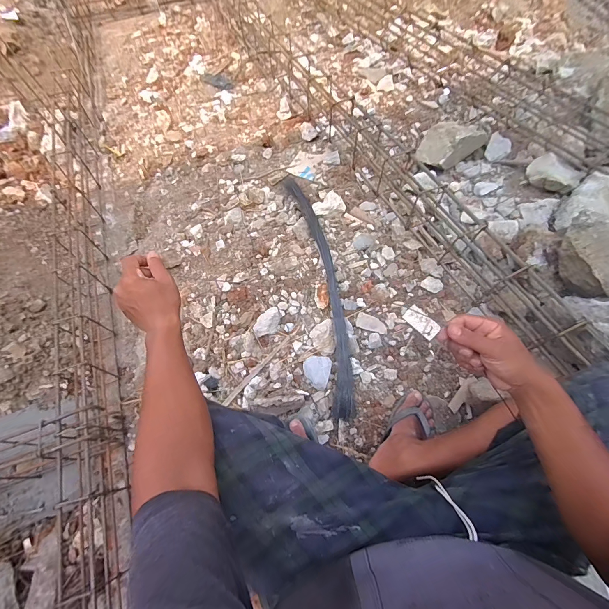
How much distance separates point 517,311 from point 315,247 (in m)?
0.55

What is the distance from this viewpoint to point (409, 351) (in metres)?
0.85

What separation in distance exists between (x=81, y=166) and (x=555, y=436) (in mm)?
1681

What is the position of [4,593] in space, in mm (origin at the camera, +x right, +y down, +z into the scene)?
(-689, 663, 748)

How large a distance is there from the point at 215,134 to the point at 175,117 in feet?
0.83

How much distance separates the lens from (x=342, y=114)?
1.10m

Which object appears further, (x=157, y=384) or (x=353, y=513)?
(x=353, y=513)

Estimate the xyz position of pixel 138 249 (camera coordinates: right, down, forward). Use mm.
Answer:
(-601, -198, 1178)

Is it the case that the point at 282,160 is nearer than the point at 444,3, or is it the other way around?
the point at 282,160

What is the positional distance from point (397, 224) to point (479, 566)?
2.806 feet

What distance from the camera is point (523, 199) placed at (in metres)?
1.07

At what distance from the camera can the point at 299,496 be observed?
453mm

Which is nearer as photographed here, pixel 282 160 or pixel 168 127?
pixel 282 160

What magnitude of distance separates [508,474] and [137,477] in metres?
0.52

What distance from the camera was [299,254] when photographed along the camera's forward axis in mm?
980

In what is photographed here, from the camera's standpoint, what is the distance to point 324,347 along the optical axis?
880mm

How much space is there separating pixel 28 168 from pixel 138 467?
1498mm

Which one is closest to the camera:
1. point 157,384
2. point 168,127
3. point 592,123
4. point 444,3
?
point 157,384

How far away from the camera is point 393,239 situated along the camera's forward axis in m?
1.00

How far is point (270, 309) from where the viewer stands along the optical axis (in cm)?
91.6

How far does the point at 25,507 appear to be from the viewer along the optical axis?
0.89 m

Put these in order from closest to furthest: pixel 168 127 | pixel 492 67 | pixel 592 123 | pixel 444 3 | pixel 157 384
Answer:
pixel 157 384 → pixel 592 123 → pixel 492 67 → pixel 168 127 → pixel 444 3

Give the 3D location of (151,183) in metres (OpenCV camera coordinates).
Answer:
(-0.603, -0.477, 1.279)
